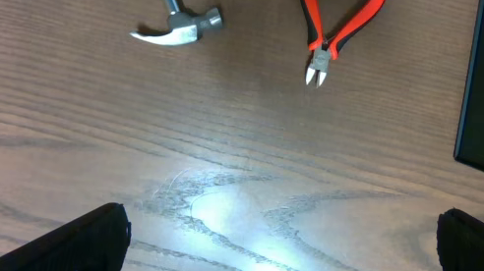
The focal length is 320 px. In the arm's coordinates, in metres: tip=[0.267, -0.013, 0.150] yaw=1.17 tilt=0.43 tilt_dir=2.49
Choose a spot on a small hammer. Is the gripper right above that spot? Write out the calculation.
Small hammer: pixel (188, 26)
Going straight down, the gripper lands at: (261, 145)
Gap right in the picture ≈ -0.055 m
Gap up in the picture ≈ 0.090 m
Picture right, in the arm's axes = (cos(yaw), sin(yaw)) = (cos(1.17), sin(1.17)) = (0.390, 0.921)
Picture up, in the arm's axes = (-sin(yaw), cos(yaw)) = (-0.921, 0.390)
Move = gap right × picture right + gap up × picture up = -0.055 × (0.390, 0.921) + 0.090 × (-0.921, 0.390) = (-0.104, -0.016) m
Goal = tip + move = (0.267, -0.013) + (-0.104, -0.016) = (0.163, -0.029) m
Distance to move = √((-0.104)² + (-0.016)²) = 0.105 m
Lined up (within 0.02 m)? 0.105 ≥ 0.02, so no
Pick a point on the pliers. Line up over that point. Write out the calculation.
Pliers: pixel (326, 47)
Going straight down, the gripper lands at: (261, 145)
Gap right in the picture ≈ 0.048 m
Gap up in the picture ≈ 0.078 m
Picture right, in the arm's axes = (cos(yaw), sin(yaw)) = (cos(1.17), sin(1.17)) = (0.390, 0.921)
Picture up, in the arm's axes = (-sin(yaw), cos(yaw)) = (-0.921, 0.390)
Move = gap right × picture right + gap up × picture up = 0.048 × (0.390, 0.921) + 0.078 × (-0.921, 0.390) = (-0.053, 0.075) m
Goal = tip + move = (0.267, -0.013) + (-0.053, 0.075) = (0.214, 0.062) m
Distance to move = √((-0.053)² + 0.075²) = 0.092 m
Lined up before moving (within 0.02 m)? 0.092 ≥ 0.02, so no
